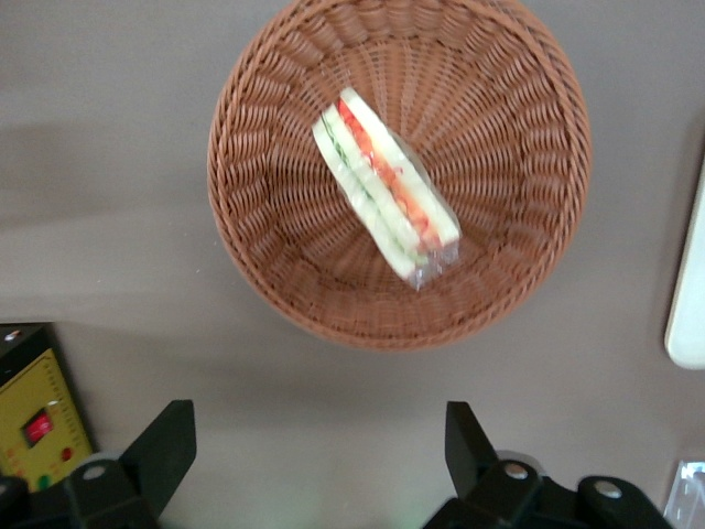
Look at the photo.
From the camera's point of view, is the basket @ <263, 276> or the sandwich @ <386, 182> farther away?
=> The basket
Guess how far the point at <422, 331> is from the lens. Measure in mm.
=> About 388 millimeters
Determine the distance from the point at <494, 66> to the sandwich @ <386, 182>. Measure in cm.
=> About 13.1 centimeters
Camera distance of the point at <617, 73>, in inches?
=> About 13.5 inches
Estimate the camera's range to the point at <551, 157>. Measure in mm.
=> About 333 millimeters
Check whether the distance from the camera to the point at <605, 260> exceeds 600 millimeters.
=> Nope
